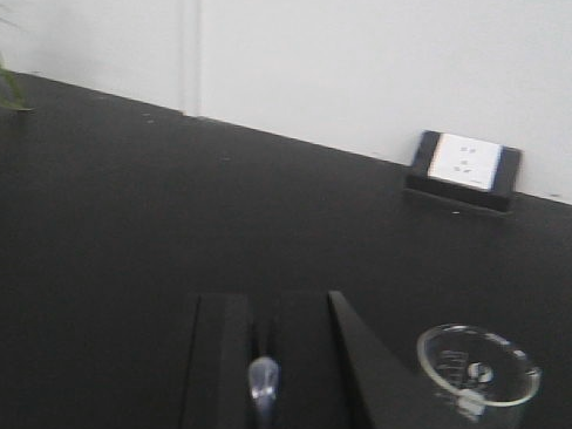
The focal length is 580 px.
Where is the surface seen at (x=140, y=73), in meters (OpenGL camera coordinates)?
(-0.286, 0.277, -1.108)

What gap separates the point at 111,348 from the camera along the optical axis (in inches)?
20.44

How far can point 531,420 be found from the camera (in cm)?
50.0

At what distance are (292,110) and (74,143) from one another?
14.60 inches

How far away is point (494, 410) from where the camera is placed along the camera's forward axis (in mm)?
384

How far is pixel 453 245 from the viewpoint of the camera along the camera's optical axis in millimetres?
743

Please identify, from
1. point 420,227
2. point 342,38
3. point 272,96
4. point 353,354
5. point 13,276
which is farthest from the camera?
point 272,96

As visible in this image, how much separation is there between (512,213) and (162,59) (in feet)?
2.197

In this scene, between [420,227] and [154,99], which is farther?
[154,99]

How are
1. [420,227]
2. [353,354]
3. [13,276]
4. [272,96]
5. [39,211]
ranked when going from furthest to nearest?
[272,96] → [420,227] → [39,211] → [13,276] → [353,354]

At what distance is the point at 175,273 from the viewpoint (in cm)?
62.9

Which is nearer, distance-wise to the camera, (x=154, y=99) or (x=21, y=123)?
(x=21, y=123)

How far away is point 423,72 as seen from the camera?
889 mm

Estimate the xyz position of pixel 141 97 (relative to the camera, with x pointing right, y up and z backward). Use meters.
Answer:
(-0.289, 0.233, -1.133)

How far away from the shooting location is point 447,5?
836 mm

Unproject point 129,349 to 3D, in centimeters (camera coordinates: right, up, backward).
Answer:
(-14.0, -12.1, -52.0)

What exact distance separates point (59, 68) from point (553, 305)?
3.356 feet

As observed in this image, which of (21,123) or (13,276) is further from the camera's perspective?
(21,123)

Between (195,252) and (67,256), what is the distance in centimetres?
14.1

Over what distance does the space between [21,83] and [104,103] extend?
21.1 cm

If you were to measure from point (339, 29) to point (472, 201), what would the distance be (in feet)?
1.108

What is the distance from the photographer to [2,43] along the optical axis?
4.028 feet

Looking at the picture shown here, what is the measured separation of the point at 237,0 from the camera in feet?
3.159
